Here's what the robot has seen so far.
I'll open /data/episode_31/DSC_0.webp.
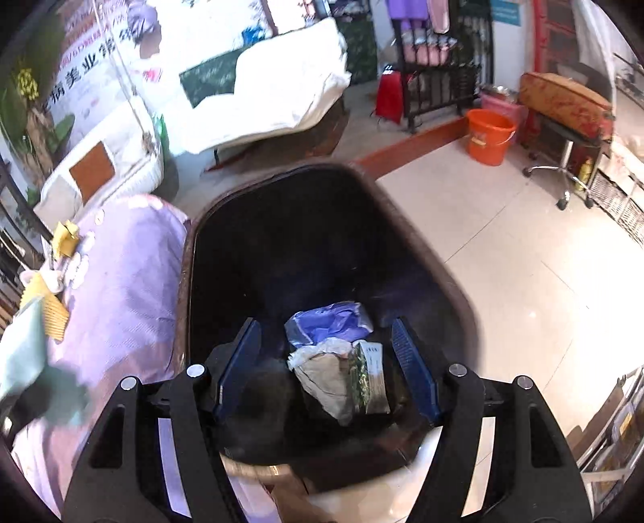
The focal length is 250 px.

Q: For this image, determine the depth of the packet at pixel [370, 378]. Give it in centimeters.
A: 33.0 centimetres
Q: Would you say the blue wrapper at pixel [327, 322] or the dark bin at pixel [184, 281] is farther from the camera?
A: the blue wrapper
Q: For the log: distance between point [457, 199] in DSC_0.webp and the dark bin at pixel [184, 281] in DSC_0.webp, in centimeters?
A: 111.8 centimetres
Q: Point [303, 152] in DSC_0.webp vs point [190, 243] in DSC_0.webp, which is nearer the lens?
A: point [190, 243] in DSC_0.webp
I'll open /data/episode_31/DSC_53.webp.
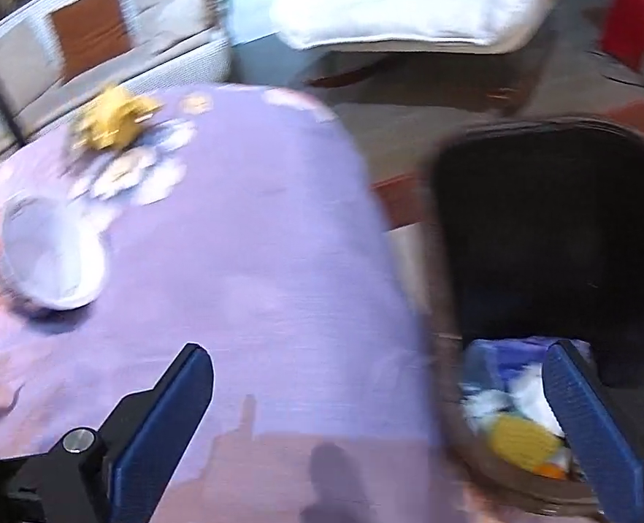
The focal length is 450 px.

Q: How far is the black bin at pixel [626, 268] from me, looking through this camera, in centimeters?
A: 33.9 centimetres
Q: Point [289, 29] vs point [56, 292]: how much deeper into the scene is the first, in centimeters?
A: 89.8 centimetres
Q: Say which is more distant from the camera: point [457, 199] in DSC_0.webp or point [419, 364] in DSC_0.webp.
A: point [457, 199] in DSC_0.webp
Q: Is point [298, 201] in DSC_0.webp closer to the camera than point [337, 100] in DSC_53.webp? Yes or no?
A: yes
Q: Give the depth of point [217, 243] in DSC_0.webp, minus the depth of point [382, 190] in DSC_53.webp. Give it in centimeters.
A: -78.9 centimetres
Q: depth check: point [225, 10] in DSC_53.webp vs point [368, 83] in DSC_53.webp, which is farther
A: point [368, 83] in DSC_53.webp
